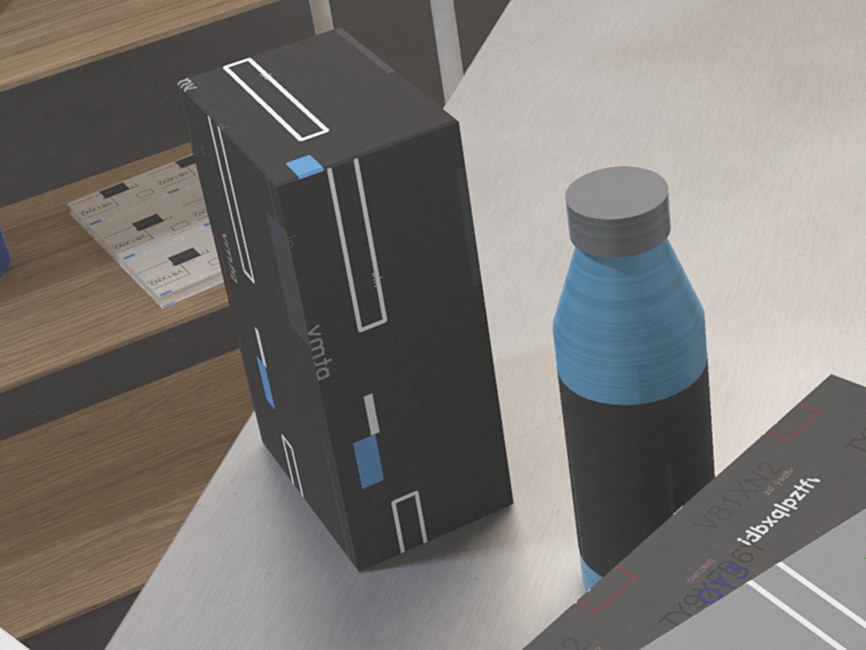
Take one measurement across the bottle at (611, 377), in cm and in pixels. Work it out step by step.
Real size: about 4.5 cm
Endpoints: (558, 383), (707, 367)
Apparent size = sqrt((707 - 558)^2 + (383 - 367)^2) = 150 px
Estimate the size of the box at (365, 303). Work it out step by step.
Real size: about 17.9 cm
Endpoints: (302, 39), (422, 542)
Apparent size = sqrt((422 - 302)^2 + (542 - 39)^2) = 517 px
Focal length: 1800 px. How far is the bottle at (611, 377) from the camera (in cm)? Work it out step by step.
Depth = focal length * real size / apparent size = 1800 * 4.5 / 150 = 54.0 cm
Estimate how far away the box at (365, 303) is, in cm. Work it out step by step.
Depth = focal length * real size / apparent size = 1800 * 17.9 / 517 = 62.3 cm
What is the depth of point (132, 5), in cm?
149.8
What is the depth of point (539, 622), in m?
0.592
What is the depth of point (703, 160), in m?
0.827
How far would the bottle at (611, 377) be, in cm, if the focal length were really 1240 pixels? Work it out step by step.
Depth = focal length * real size / apparent size = 1240 * 4.5 / 150 = 37.2 cm
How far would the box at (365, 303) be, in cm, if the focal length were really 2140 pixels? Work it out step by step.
Depth = focal length * real size / apparent size = 2140 * 17.9 / 517 = 74.1 cm
